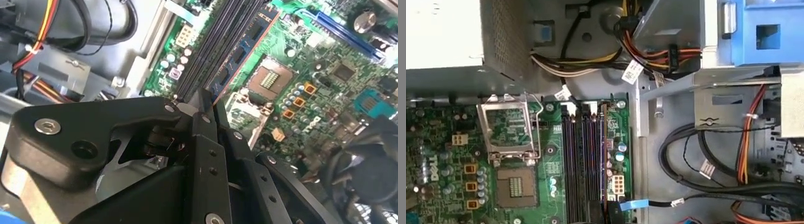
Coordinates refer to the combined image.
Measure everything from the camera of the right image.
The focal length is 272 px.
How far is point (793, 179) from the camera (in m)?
0.26
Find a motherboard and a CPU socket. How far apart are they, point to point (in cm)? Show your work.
Motherboard: pixel (447, 175), depth ≈ 27.0 cm
CPU socket: pixel (514, 189), depth ≈ 27.8 cm
Offset in the image plane ≈ 6.6 cm
Depth offset = 27.8 - 27.0 = 0.8 cm
Distance = √(offset in the image plane² + depth offset²) = √(6.6² + 0.8²) = 6.6 cm
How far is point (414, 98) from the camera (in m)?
0.27
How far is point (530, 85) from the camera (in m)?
0.25
